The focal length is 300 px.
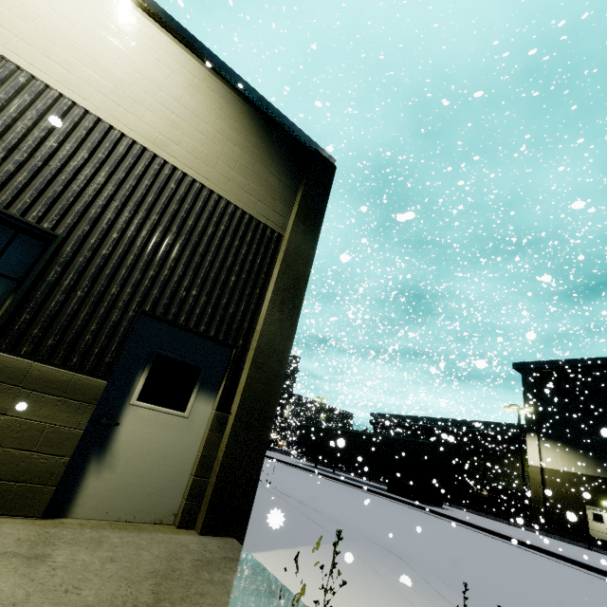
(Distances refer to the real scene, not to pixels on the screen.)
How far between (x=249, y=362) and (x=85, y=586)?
2.97 metres

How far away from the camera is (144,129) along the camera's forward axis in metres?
4.92

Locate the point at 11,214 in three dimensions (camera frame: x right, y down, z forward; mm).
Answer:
(-3506, -1066, 3648)

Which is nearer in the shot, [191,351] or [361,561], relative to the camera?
[191,351]

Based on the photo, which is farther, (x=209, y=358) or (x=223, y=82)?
(x=223, y=82)

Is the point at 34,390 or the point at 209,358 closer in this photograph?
the point at 34,390

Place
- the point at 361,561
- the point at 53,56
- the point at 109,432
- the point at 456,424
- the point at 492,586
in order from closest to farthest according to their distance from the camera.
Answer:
1. the point at 109,432
2. the point at 53,56
3. the point at 361,561
4. the point at 492,586
5. the point at 456,424

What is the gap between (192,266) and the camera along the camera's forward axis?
4.88 meters

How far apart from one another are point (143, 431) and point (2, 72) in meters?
5.05

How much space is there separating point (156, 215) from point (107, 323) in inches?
70.9

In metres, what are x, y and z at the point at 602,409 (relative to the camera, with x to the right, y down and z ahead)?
(28.53, 10.08, 28.94)

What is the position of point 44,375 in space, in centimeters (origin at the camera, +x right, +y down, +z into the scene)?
(-303, 84, 354)

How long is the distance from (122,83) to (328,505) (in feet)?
44.9

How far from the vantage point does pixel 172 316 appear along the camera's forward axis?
4527 mm

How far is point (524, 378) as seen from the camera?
3447 centimetres

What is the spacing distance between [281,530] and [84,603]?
4.37m

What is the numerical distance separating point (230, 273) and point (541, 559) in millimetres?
15576

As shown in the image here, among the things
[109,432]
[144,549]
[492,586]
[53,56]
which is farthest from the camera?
[492,586]

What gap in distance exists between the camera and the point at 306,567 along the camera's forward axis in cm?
430

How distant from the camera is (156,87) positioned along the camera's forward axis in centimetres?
520

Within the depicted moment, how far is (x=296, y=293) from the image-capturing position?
577 cm

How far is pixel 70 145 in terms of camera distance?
13.9ft

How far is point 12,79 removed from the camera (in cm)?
400
